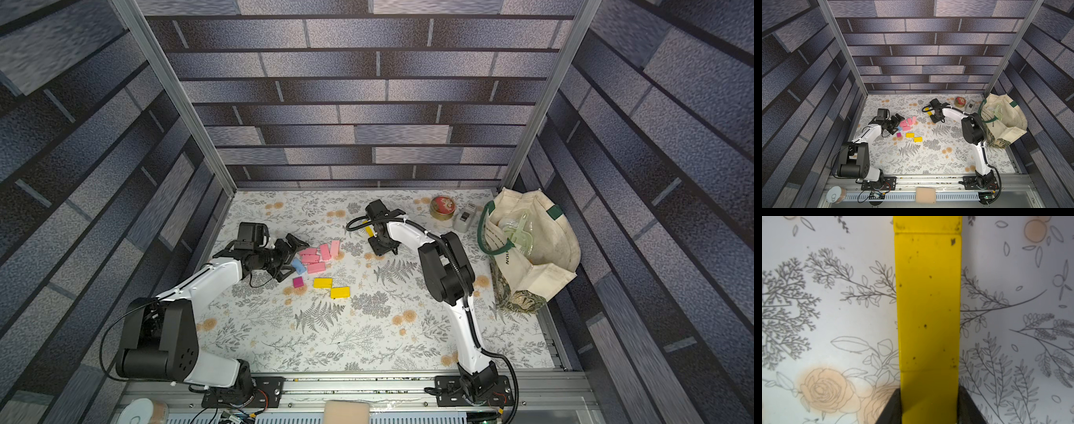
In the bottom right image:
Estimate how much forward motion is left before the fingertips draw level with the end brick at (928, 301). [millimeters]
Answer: 5 mm
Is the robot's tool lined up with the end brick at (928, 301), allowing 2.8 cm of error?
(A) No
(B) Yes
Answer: (A)
